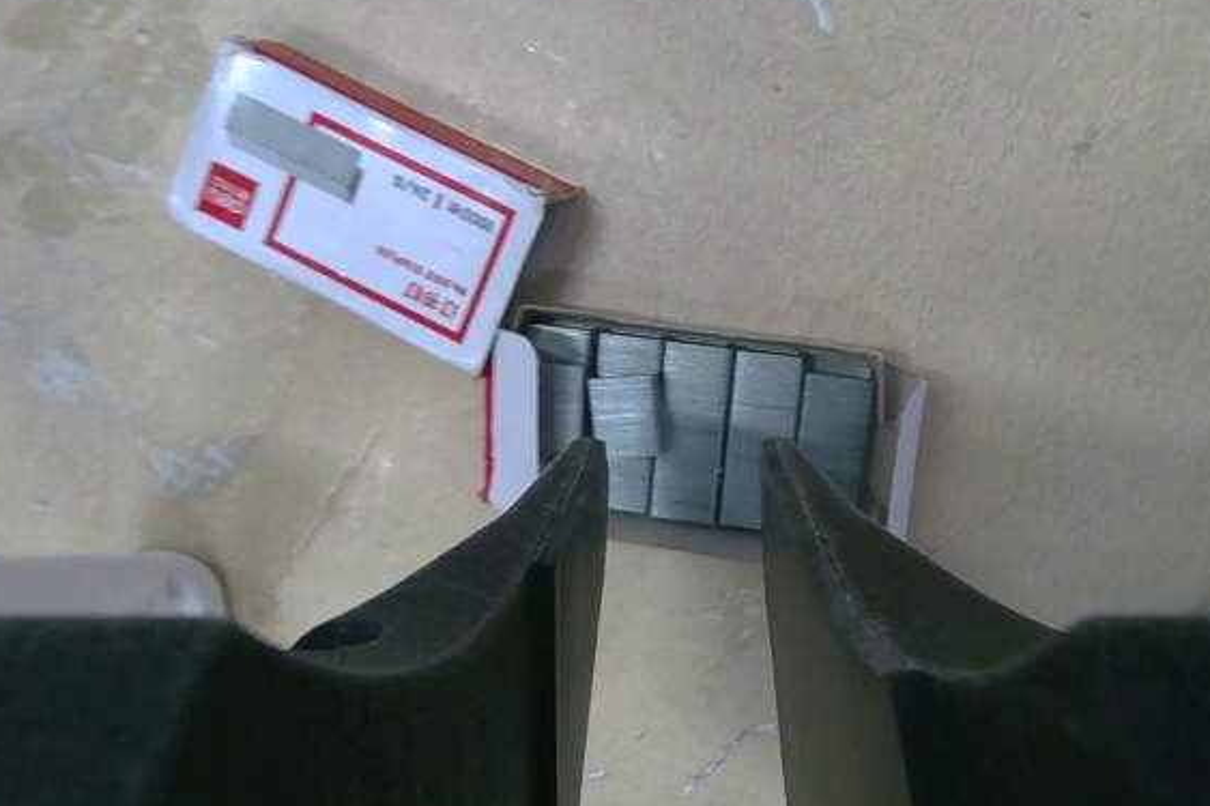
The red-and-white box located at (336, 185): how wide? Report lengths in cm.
Best guess: 3.8 centimeters.
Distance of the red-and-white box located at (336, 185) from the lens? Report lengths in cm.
Roughly 17.0 centimeters from the viewpoint.
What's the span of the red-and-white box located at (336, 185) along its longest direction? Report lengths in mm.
I make the red-and-white box located at (336, 185) about 67 millimeters.
